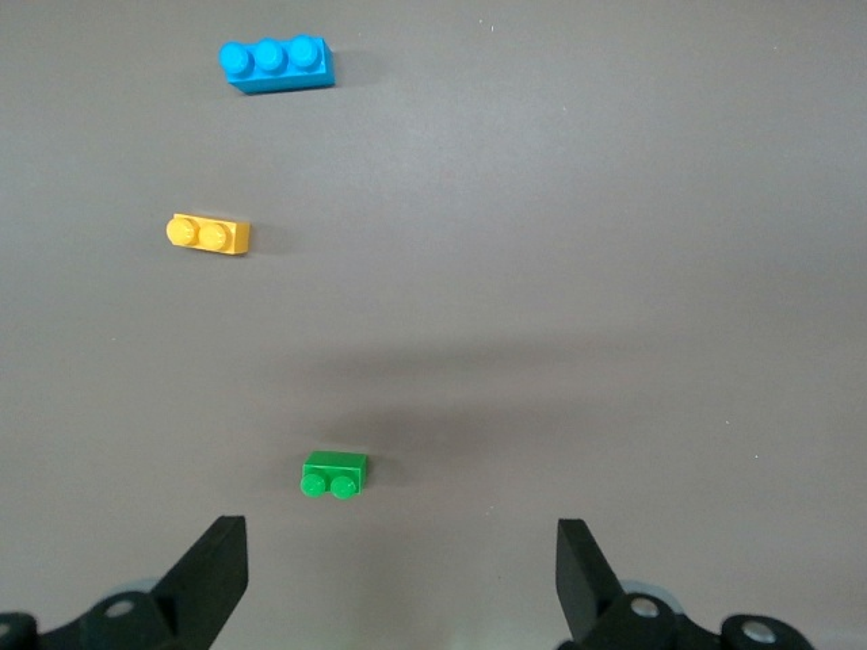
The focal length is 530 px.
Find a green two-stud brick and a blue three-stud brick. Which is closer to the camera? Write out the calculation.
Green two-stud brick: pixel (333, 477), depth ≈ 55.3 cm
Blue three-stud brick: pixel (278, 64), depth ≈ 47.1 cm
Comparison: 47.1 < 55.3
Answer: blue three-stud brick
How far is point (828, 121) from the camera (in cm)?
51.5
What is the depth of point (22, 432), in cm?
59.3
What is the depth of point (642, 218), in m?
0.537
